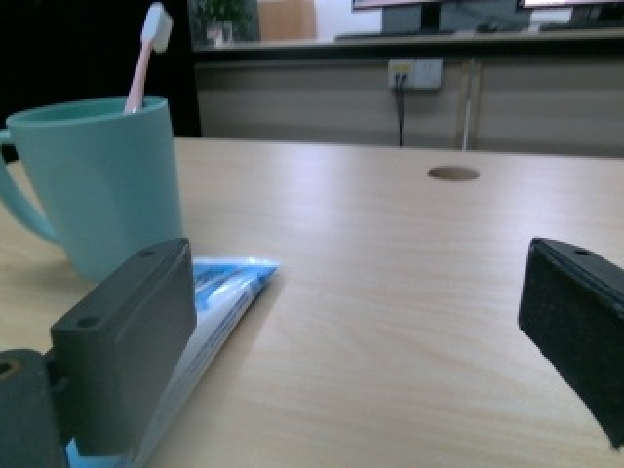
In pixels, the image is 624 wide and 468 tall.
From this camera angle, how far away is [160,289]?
3.13 inches

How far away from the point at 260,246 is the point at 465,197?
180 millimetres

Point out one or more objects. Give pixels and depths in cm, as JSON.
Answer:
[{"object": "tube", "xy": [211, 314], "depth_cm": 19.4}]

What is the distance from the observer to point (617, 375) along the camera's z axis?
68 mm

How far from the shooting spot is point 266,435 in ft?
0.520

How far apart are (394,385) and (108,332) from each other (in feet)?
0.459

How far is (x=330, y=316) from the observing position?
22.1 cm

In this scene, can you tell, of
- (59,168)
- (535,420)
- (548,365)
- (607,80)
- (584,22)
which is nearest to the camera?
(535,420)

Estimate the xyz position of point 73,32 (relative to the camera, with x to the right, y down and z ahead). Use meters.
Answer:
(-0.720, -0.610, 1.285)

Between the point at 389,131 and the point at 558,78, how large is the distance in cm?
53.3

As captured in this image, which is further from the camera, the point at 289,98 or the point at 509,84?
the point at 289,98

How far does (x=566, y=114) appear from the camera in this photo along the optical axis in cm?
127.5

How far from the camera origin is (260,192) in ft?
1.308

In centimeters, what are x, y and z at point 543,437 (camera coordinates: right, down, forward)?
(8.3, 7.3, 14.9)

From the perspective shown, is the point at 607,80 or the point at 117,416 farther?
the point at 607,80

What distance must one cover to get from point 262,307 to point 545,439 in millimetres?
143

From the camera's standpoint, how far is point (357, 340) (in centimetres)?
20.3

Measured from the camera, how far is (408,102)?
141.3 cm
